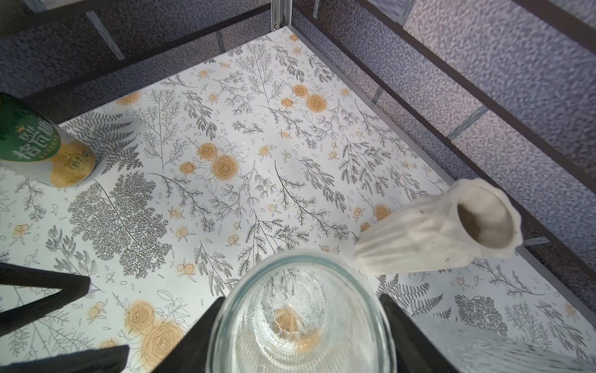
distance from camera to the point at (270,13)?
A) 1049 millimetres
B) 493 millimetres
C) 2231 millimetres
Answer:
B) 493 millimetres
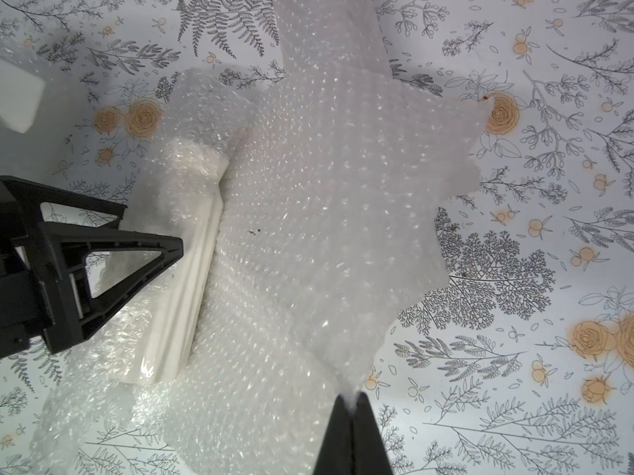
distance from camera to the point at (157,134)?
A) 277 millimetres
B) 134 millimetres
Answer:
A) 277 millimetres
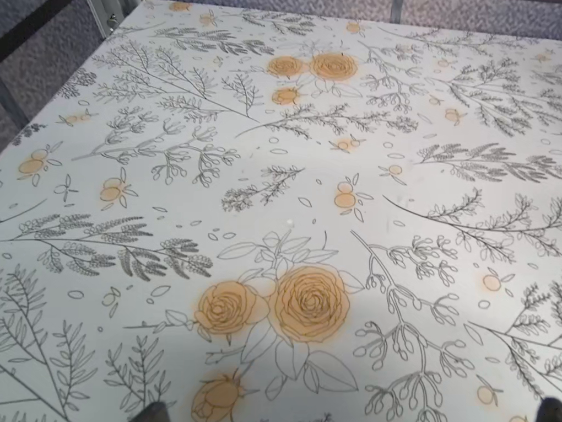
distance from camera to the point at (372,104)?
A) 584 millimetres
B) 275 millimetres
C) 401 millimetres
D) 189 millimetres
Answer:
B) 275 millimetres
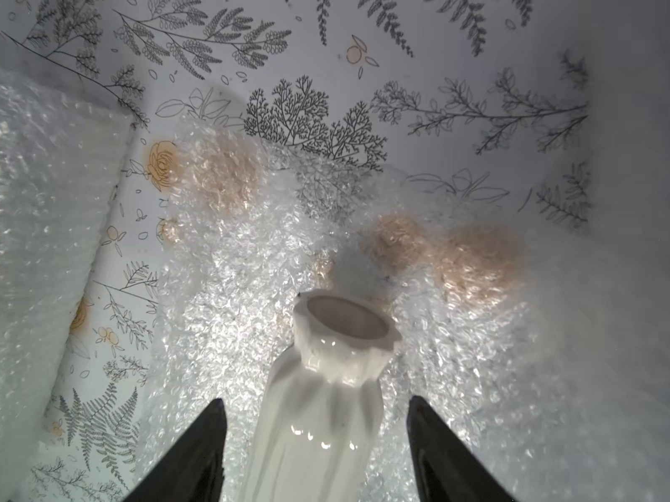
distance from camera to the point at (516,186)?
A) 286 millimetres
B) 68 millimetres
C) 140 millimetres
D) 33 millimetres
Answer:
C) 140 millimetres
